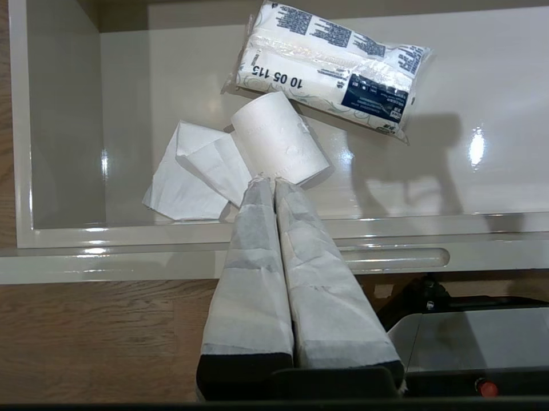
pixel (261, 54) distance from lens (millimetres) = 409
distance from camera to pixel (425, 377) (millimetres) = 594
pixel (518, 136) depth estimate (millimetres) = 464
